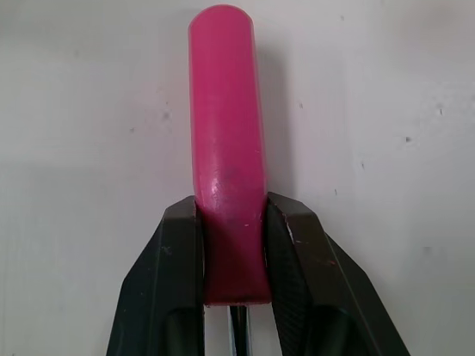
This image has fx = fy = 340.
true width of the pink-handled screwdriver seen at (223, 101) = 2 cm
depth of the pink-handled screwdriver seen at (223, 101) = 9 cm
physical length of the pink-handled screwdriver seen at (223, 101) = 8 cm
